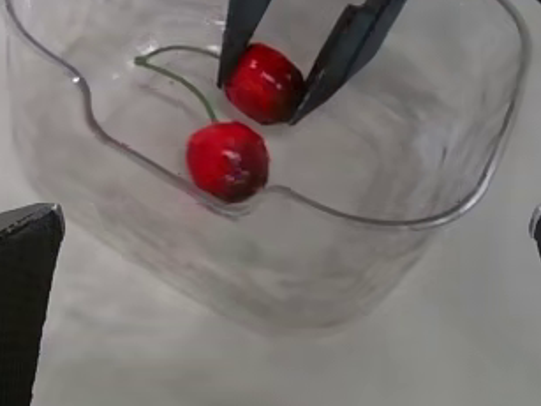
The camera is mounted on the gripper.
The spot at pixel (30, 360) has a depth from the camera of 0.086 m.
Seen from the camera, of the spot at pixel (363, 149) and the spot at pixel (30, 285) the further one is the spot at pixel (363, 149).
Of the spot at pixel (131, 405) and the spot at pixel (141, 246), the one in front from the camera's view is the spot at pixel (131, 405).
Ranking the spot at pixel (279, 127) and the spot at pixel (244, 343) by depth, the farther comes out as the spot at pixel (279, 127).
